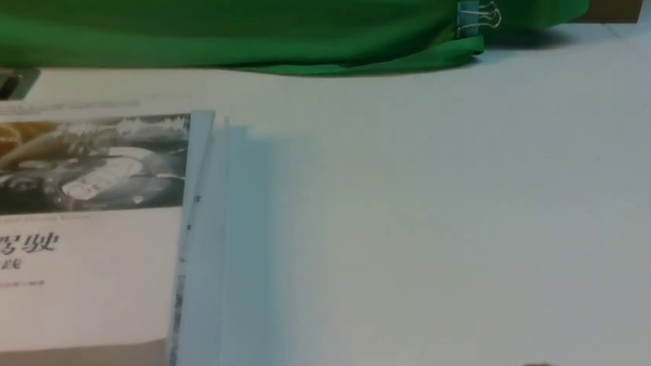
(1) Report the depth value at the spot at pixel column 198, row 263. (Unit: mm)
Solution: around 308 mm
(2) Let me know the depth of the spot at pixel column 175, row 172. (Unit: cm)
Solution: around 33.3 cm
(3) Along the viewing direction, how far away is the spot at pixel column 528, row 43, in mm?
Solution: around 564 mm
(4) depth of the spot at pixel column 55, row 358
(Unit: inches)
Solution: around 9.2 in
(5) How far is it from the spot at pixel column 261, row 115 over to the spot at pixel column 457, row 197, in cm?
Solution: around 15.8 cm
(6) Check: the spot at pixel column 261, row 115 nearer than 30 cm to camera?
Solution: nope
